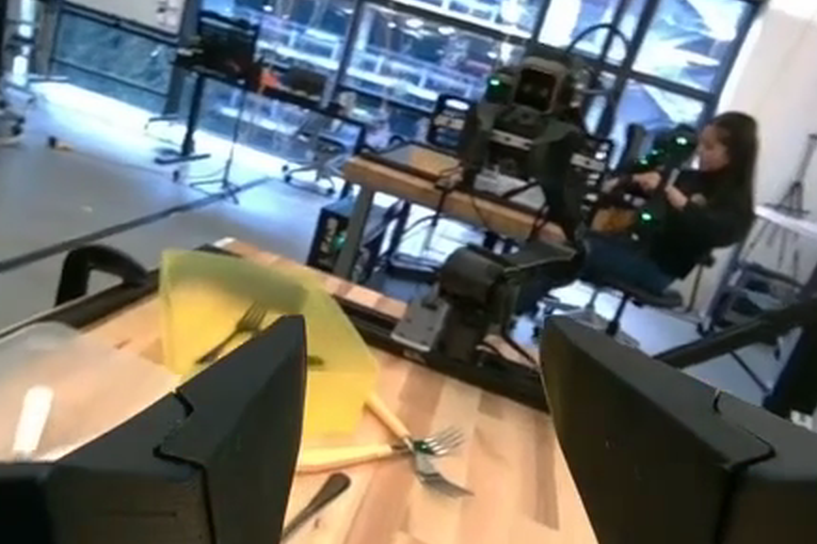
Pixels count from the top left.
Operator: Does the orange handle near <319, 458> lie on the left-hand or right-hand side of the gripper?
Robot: left
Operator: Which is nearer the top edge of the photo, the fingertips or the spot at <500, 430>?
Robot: The fingertips are closer to the top edge than the spot at <500, 430>.
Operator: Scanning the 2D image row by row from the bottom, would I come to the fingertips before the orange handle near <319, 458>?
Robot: No.
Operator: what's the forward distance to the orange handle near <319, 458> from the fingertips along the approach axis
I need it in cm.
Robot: The orange handle near <319, 458>: 31.9 cm.
